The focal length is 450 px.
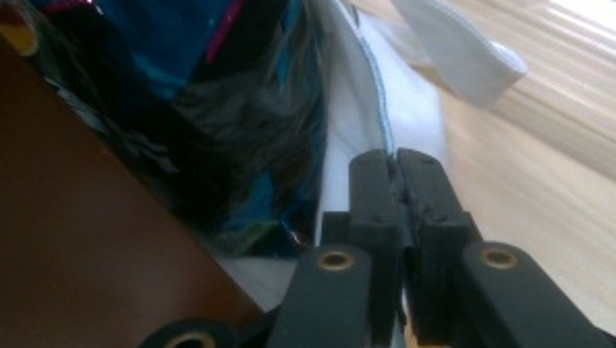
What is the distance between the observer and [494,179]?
0.23 metres

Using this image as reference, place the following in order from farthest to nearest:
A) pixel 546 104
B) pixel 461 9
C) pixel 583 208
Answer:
pixel 461 9
pixel 546 104
pixel 583 208

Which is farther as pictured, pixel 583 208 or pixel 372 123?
pixel 583 208

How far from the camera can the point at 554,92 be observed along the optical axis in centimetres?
24.0

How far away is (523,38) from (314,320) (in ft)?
0.85

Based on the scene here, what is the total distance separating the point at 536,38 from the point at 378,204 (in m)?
0.23

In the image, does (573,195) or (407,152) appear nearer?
(407,152)

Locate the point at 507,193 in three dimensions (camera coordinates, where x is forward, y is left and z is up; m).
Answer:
(0.220, -0.101, -0.010)

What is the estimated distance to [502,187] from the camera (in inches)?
8.74

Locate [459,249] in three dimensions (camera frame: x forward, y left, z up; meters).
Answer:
(0.076, -0.026, -0.013)

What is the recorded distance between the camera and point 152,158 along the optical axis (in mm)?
127

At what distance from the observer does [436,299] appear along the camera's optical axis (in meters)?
0.08

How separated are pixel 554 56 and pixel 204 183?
219mm

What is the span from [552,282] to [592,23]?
259 mm

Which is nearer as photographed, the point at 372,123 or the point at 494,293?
the point at 494,293

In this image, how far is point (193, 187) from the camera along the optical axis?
14.1 centimetres

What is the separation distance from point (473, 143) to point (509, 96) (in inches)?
1.48

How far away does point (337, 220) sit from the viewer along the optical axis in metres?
0.09

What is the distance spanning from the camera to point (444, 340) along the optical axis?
0.08 m

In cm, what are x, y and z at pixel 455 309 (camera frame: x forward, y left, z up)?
(7.6, -2.5, -2.3)

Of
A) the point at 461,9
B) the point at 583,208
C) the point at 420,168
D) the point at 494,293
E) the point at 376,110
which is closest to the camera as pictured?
the point at 494,293

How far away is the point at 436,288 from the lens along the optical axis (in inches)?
3.05

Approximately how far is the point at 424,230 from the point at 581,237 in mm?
169
